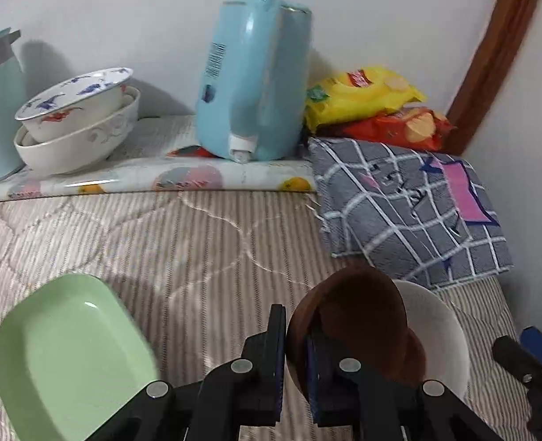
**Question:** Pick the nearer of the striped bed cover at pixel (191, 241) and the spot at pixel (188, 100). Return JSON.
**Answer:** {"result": "striped bed cover at pixel (191, 241)"}

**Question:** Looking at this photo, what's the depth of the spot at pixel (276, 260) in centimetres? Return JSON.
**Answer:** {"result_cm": 26.1}

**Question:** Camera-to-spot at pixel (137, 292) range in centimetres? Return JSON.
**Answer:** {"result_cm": 21.9}

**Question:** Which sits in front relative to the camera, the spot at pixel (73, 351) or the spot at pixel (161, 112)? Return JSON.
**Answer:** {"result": "spot at pixel (73, 351)"}

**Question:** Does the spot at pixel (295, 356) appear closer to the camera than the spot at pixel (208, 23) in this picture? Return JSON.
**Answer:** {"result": true}

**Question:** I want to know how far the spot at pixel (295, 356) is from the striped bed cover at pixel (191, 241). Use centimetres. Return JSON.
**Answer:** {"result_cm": 19.0}

